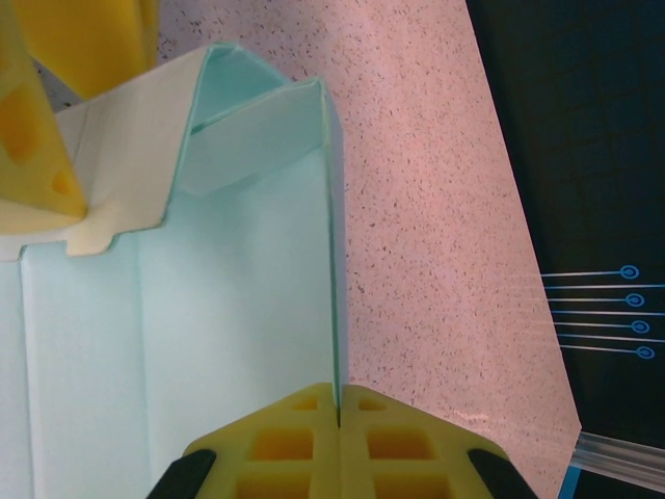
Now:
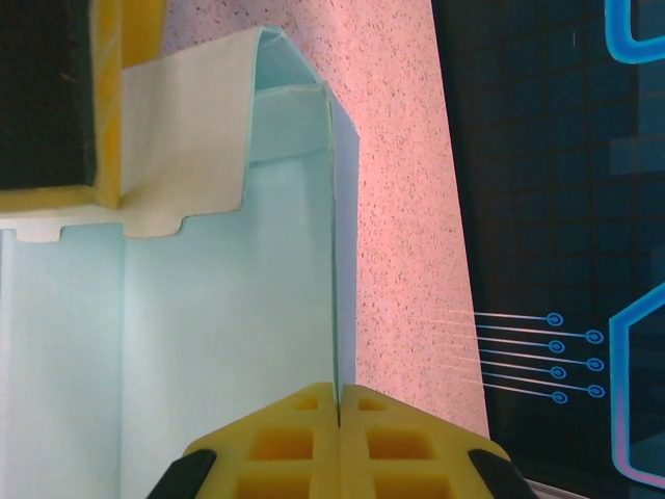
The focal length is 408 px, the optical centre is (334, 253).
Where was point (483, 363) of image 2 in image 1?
[557, 324]
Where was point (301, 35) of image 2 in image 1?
[332, 37]
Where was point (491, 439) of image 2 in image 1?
[576, 401]
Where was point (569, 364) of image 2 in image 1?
[652, 317]
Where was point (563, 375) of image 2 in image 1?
[646, 329]
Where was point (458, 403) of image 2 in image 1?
[533, 364]
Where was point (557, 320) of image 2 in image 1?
[632, 273]
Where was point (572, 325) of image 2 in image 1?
[649, 276]
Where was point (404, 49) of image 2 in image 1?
[434, 26]
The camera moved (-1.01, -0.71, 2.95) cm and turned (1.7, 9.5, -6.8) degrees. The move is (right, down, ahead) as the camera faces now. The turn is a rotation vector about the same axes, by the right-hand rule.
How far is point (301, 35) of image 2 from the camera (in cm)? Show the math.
Match in image 1: (332, 37)
Lens distortion: small
Without the rotation = (332, 37) rotated by (-1.7, -9.5, 6.8) degrees = (289, 48)
Parallax in y = 48 - 35 = 13 px
Pixels from centre = 48 - 253 = -205 px
Depth = (focal length · move down - pixels from centre · move ahead) / parallax = (408 · (-0.71) - (-205) · 2.95) / 13 = (-289.68 - (-604.75)) / 13 = 315.07 / 13 = 24.2 cm
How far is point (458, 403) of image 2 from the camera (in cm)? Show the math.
Match in image 1: (533, 364)
Lens distortion: small
Without the rotation = (533, 364) rotated by (-1.7, -9.5, 6.8) degrees = (442, 388)
Parallax in x = 442 - 458 = -16 px
Pixels from centre = 442 - 334 = 108 px
Depth = (focal length · move right - pixels from centre · move ahead) / parallax = (408 · (-1.01) - 108 · 2.95) / (-16) = (-412.08 - 318.6) / (-16) = -730.68 / (-16) = 45.7 cm
